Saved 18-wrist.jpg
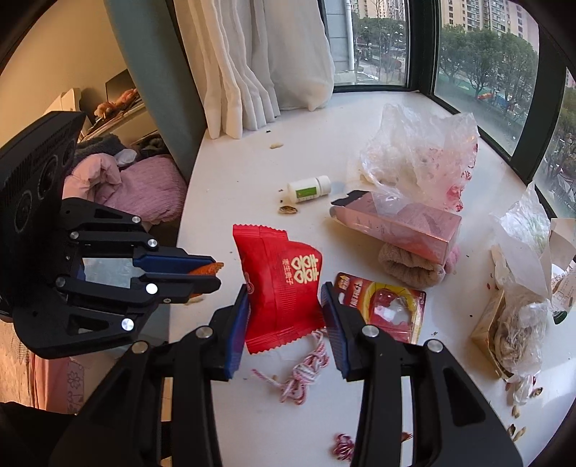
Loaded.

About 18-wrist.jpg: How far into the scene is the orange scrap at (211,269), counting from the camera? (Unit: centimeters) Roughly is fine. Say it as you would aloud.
Fifteen centimetres.
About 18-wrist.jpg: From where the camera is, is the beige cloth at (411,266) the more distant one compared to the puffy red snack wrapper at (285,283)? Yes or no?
Yes.
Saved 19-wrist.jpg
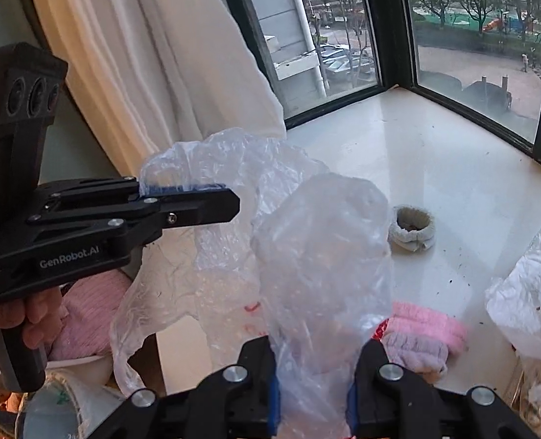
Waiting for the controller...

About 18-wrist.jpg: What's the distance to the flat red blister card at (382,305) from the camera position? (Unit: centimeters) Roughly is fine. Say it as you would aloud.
Twenty-three centimetres.
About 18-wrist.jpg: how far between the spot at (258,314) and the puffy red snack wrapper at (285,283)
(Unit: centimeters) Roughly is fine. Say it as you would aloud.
Two centimetres.
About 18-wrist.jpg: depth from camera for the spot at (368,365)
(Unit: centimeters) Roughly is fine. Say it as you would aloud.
Six centimetres.
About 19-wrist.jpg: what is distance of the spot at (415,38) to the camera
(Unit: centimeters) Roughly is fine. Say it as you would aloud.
Sixty-one centimetres.
